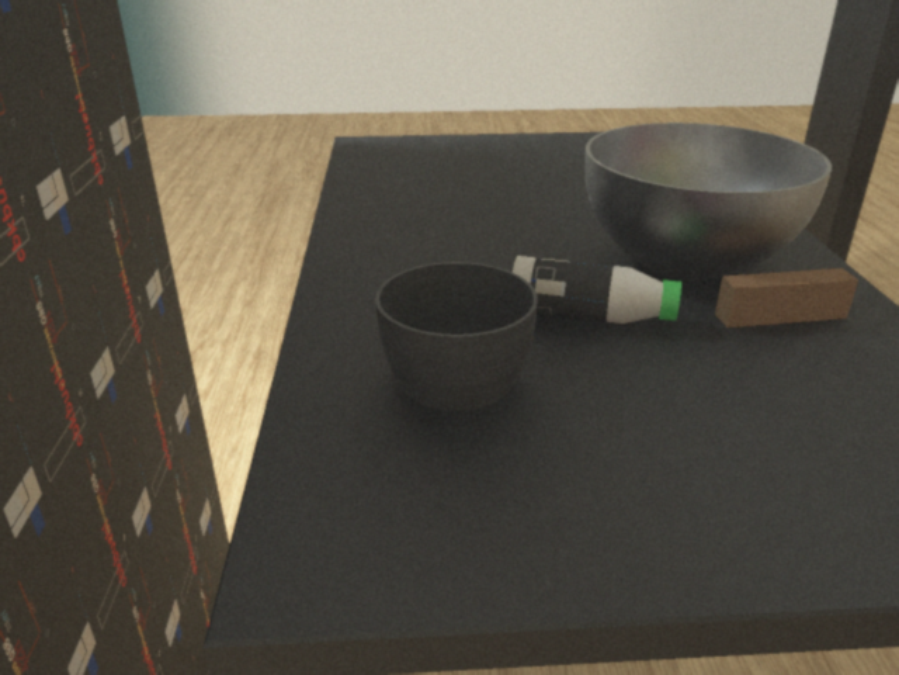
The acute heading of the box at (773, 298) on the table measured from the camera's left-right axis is 8 deg.
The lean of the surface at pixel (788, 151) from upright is 2 deg.
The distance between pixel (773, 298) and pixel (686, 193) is 10.7 centimeters.
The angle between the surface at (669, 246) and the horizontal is 62 deg.
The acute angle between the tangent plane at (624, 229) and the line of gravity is 25 deg.
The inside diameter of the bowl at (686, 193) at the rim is 19.6 centimeters.
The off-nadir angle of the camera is 60 deg.
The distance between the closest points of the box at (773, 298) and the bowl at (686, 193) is 2.1 centimeters.
